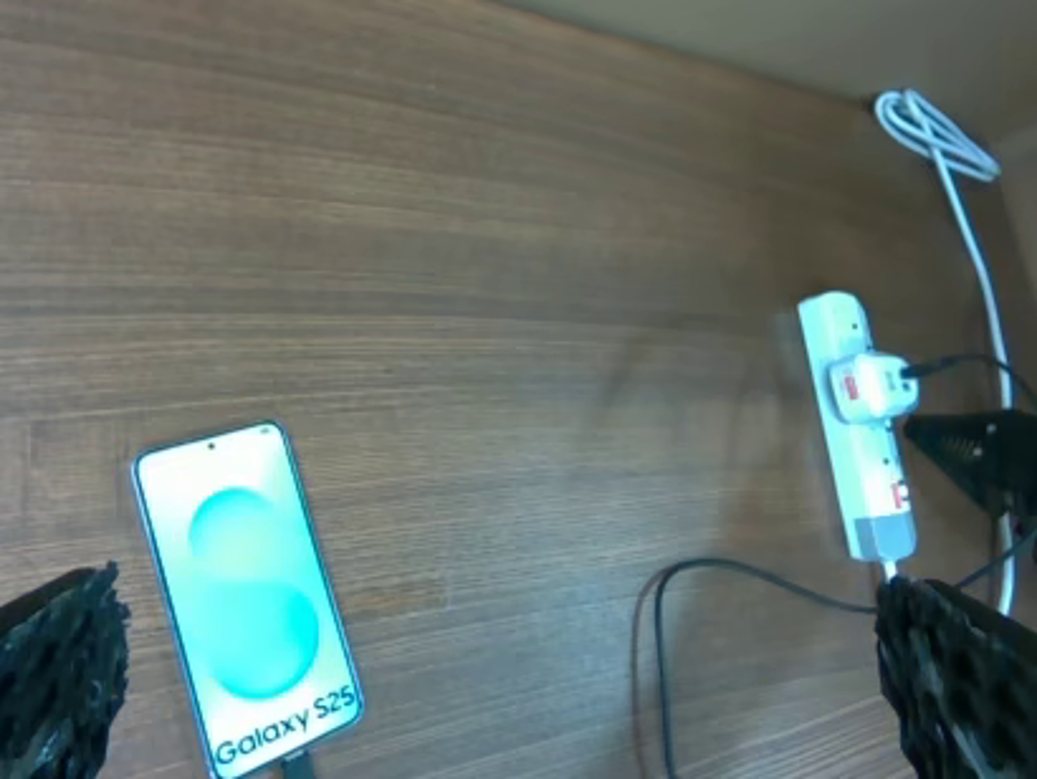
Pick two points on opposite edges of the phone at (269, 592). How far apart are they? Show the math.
Actual span ≈ 6.9 cm
Opposite edges: (171, 620), (327, 576)
Span in pixels = √((327 - 171)² + (620 - 576)²) = 162 px
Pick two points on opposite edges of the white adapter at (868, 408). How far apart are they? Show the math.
Actual span ≈ 20.6 cm
Opposite edges: (843, 291), (902, 558)
Span in pixels = √((902 - 843)² + (558 - 291)²) = 273 px
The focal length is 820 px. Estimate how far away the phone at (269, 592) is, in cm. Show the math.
Depth = focal length · actual span / span in pixels = 820 · 6.9 / 162 = 34.9 cm
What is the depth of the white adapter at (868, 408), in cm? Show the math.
Depth = focal length · actual span / span in pixels = 820 · 20.6 / 273 = 61.9 cm
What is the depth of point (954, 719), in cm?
8.6
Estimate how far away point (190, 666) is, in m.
0.35
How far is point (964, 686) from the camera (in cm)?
8.4
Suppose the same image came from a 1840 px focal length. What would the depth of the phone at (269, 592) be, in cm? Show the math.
Depth = focal length · actual span / span in pixels = 1840 · 6.9 / 162 = 78.4 cm
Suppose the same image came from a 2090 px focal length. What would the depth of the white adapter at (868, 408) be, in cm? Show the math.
Depth = focal length · actual span / span in pixels = 2090 · 20.6 / 273 = 157.7 cm
